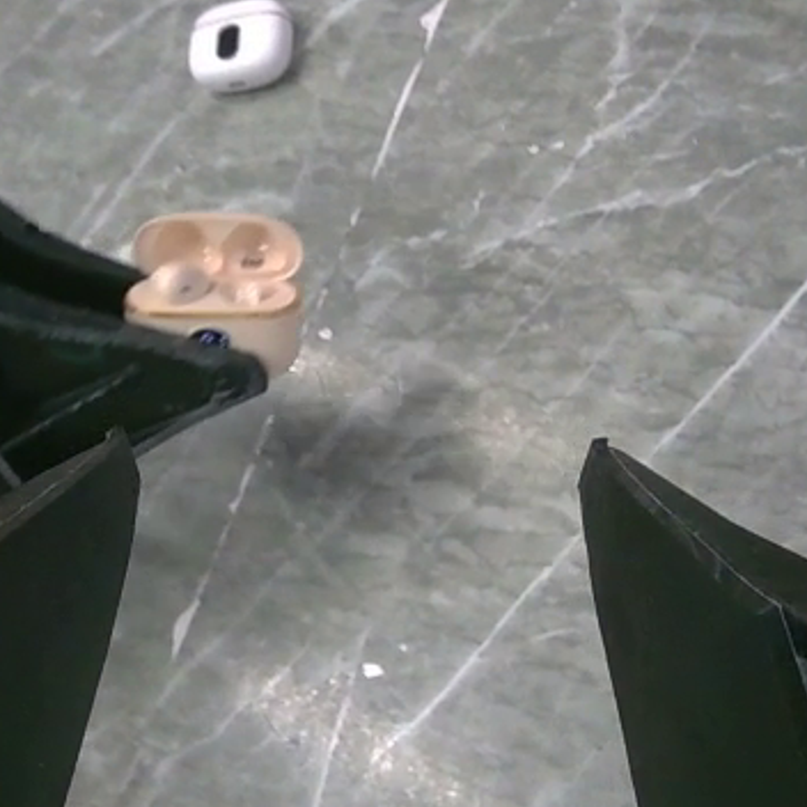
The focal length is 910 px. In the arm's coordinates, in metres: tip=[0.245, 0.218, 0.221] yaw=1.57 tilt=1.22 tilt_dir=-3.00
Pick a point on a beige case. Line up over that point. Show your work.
Beige case: at (218, 269)
Going straight down, the gripper lands at: (574, 571)
Gap right in the image ≈ -0.086 m
Gap up in the image ≈ 0.086 m
Image right, in the arm's axes = (cos(yaw), sin(yaw)) = (cos(1.57), sin(1.57)) = (0.001, 1.000)
Image up, in the arm's axes = (-sin(yaw), cos(yaw)) = (-1.000, 0.001)
Move = gap right · image right + gap up · image up = -0.086 · (0.001, 1.000) + 0.086 · (-1.000, 0.001) = (-0.086, -0.086) m
Target = tip + move = (0.245, 0.218) + (-0.086, -0.086) = (0.159, 0.132) m
Length of the move = √((-0.086)² + (-0.086)²) = 0.122 m
Already lined up (within 0.02 m)? 0.122 ≥ 0.02, so no
